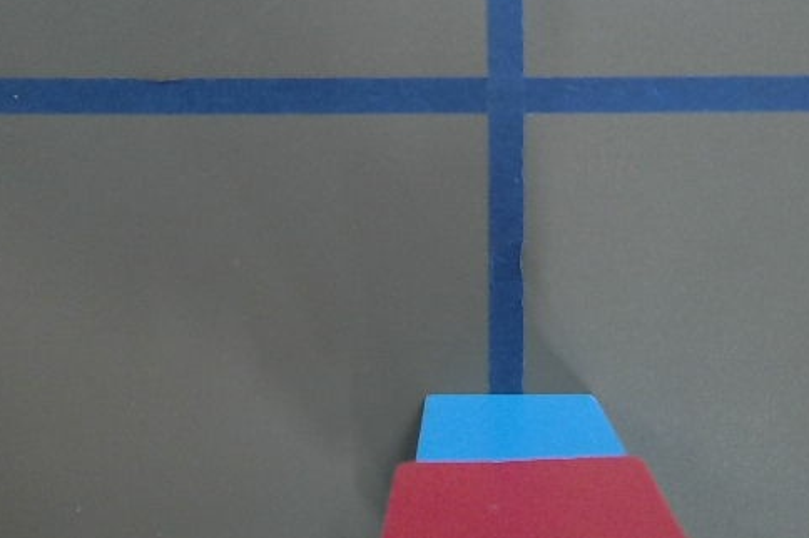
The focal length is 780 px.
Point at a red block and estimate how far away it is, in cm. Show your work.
Pixel: (537, 523)
Opposite edges: (385, 523), (677, 523)
Size in pixels = 677 - 385 = 292 px
Real size ≈ 5.2 cm
Depth = focal length · real size / size in pixels = 780 · 5.2 / 292 = 13.9 cm
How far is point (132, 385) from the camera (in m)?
0.222
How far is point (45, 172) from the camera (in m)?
0.218
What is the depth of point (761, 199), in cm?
21.9
